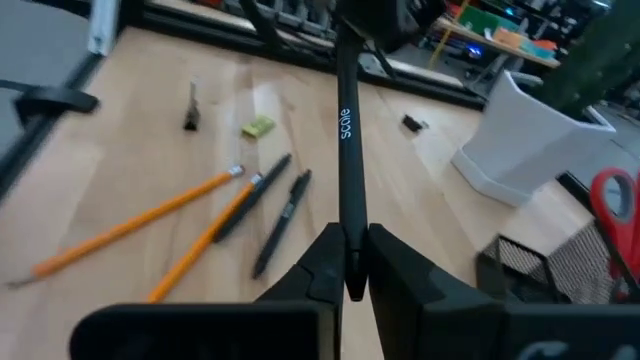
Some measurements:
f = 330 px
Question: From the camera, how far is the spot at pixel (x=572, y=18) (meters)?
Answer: 3.455

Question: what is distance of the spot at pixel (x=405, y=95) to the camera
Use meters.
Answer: 0.638

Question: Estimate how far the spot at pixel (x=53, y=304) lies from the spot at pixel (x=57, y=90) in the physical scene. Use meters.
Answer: 0.226

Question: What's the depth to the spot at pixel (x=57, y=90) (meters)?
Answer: 0.312

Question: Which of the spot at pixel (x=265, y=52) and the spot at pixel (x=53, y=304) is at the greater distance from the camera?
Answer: spot at pixel (x=265, y=52)

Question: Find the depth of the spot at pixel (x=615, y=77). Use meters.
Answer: 0.352

